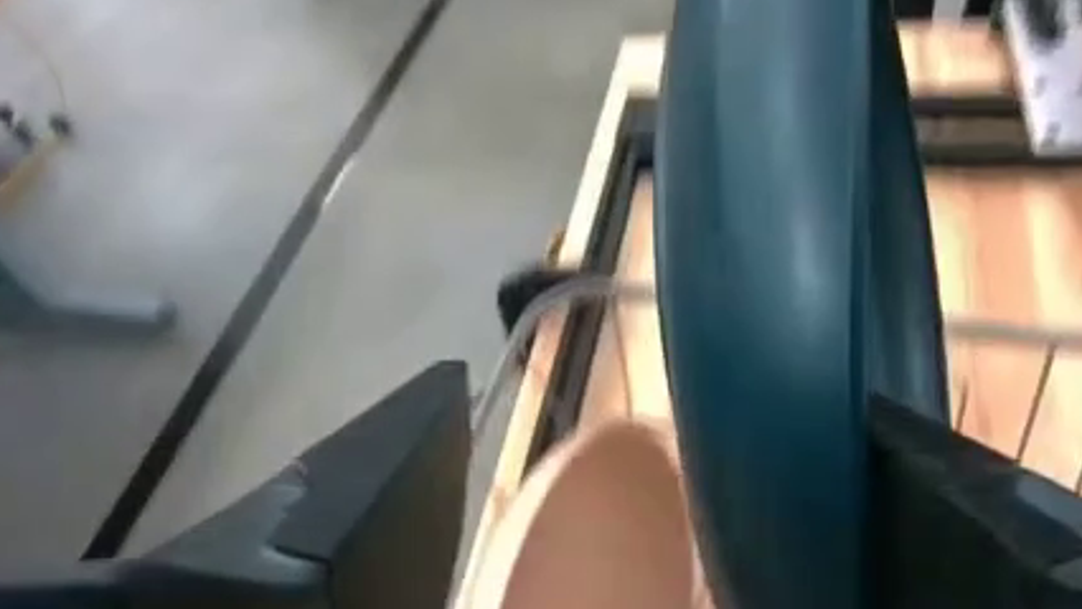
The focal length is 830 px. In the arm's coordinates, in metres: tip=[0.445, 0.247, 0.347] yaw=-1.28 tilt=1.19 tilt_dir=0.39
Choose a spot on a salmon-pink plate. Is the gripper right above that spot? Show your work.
Salmon-pink plate: pixel (585, 559)
Spot straight below the gripper: below the picture
Error right in the picture ≈ -0.055 m
Error up in the picture ≈ 0.095 m
Picture right, in the arm's axes = (cos(yaw), sin(yaw)) = (cos(-1.28), sin(-1.28)) = (0.287, -0.958)
Picture up, in the arm's axes = (-sin(yaw), cos(yaw)) = (0.958, 0.287)
Move = error right × picture right + error up × picture up = -0.055 × (0.287, -0.958) + 0.095 × (0.958, 0.287) = (0.075, 0.080) m
New position = tip + move = (0.445, 0.247) + (0.075, 0.080) = (0.520, 0.327) m
Length of the move = √(0.075² + 0.080²) = 0.110 m
Lined up (within 0.02 m)? 0.110 ≥ 0.02, so no
